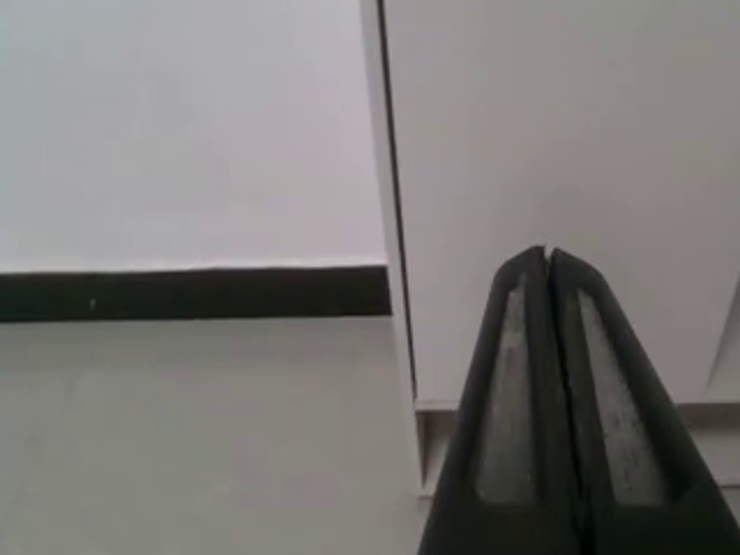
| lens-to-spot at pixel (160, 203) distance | 749 millimeters |
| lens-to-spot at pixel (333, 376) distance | 747 millimeters |
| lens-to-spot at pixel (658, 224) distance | 448 millimeters |
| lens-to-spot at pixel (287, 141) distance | 698 millimeters |
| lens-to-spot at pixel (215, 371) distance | 768 millimeters |
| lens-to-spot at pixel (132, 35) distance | 658 millimeters |
